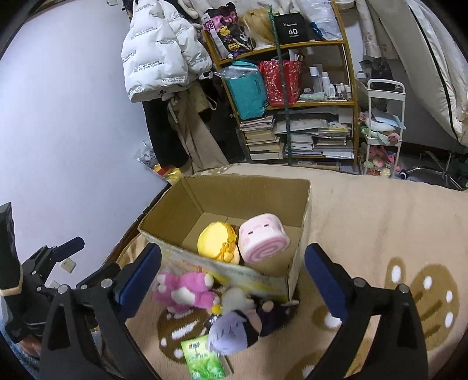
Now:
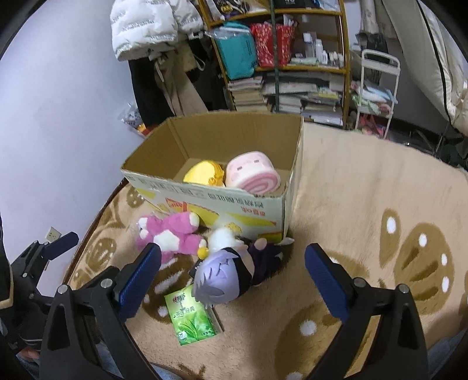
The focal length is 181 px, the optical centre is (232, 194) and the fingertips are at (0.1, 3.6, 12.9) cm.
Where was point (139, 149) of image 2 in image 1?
[154, 209]
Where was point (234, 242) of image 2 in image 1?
[244, 303]
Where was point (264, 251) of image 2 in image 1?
[271, 312]
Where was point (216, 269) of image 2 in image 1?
[227, 330]
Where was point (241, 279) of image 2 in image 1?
[249, 336]
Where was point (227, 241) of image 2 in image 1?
[238, 302]
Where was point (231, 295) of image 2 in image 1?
[240, 347]
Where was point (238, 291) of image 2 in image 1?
[246, 345]
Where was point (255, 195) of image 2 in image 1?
[261, 273]
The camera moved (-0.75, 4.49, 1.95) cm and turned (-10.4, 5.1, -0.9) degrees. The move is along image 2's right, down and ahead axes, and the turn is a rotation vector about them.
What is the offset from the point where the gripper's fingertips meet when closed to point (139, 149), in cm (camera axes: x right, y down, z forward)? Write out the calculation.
In image 1: (154, 209)
Lens distortion: too large to triangulate
Depth ≈ 26.9 cm
Right of the camera ≈ -15.8 cm
Down from the camera ≈ -7.5 cm
Offset = (right, down, depth) - fingertips = (-15.8, -7.5, 26.9) - (0.1, 3.6, 12.9) = (-15.9, -11.1, 14.0) cm
If I closed now, would that point be between the fingertips? no
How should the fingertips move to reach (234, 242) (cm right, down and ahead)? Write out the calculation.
In image 1: (244, 303)
Lens distortion: too large to triangulate
Depth ≈ 20.8 cm
Right of the camera ≈ 0.2 cm
Down from the camera ≈ 5.7 cm
Offset = (right, down, depth) - fingertips = (0.2, 5.7, 20.8) - (0.1, 3.6, 12.9) = (0.1, 2.1, 7.9) cm
If I closed now, would that point be between the fingertips? no
